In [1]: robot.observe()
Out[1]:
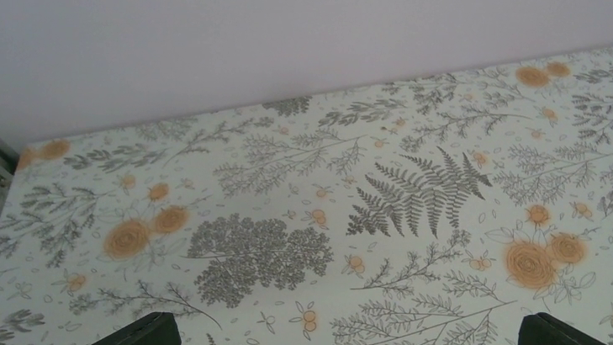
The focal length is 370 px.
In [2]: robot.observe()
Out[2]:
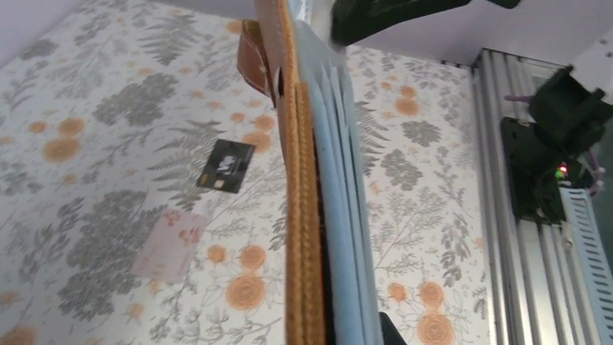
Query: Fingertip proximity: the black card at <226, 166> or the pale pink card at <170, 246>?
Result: the pale pink card
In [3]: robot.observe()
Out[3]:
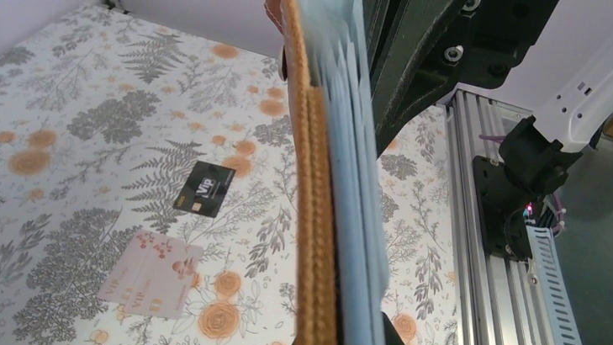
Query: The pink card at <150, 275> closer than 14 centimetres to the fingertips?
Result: nope
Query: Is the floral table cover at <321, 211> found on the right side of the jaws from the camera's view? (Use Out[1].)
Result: nope
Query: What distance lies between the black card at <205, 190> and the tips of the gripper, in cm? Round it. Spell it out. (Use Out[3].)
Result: forty-one centimetres
